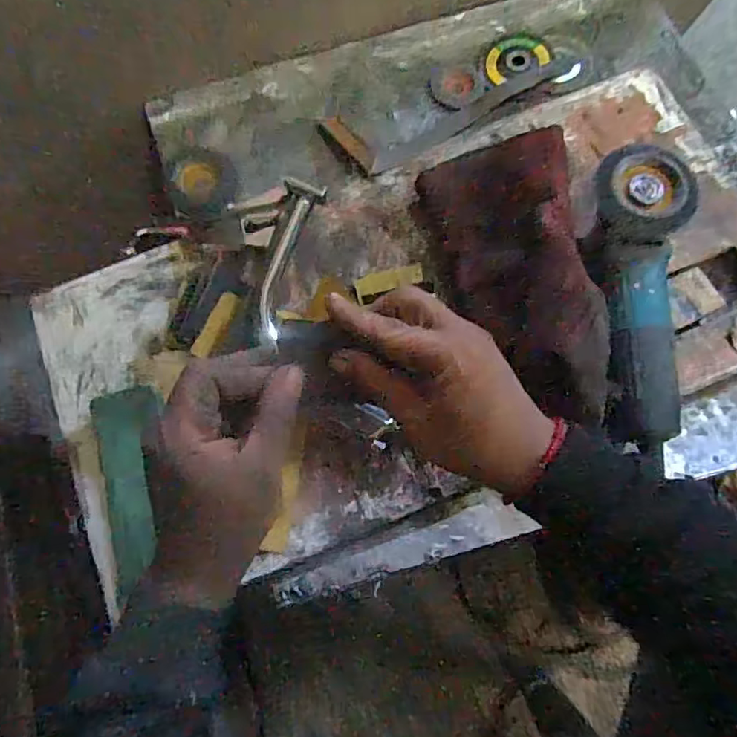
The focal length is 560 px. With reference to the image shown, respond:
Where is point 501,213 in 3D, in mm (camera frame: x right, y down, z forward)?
(129, -151, 542)

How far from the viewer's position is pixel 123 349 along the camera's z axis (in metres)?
0.56

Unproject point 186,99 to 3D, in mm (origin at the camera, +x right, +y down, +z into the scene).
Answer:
(-218, -322, 663)

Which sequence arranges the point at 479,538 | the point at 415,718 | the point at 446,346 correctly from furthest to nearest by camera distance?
the point at 479,538 → the point at 415,718 → the point at 446,346

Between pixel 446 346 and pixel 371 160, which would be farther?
pixel 371 160

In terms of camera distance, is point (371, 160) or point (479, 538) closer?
point (479, 538)

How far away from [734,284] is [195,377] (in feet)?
1.80

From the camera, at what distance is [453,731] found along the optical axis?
431 mm

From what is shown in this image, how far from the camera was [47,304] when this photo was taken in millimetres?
575

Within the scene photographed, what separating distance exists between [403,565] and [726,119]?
2.029ft

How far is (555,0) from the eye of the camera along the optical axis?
0.71m

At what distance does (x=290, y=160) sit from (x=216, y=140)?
3.65 inches

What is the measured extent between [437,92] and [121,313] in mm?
447

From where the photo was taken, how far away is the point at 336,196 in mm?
609

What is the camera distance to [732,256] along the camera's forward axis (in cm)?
57.6

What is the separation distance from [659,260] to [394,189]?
0.900 feet

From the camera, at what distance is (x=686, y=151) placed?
2.006 ft

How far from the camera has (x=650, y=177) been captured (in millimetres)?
502

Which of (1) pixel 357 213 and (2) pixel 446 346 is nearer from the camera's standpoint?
(2) pixel 446 346

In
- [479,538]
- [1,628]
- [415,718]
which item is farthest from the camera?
[1,628]

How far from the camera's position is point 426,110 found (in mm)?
660

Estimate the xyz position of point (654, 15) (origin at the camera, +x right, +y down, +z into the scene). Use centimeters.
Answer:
(36.5, -45.0, 70.8)

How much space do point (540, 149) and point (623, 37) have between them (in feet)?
0.99
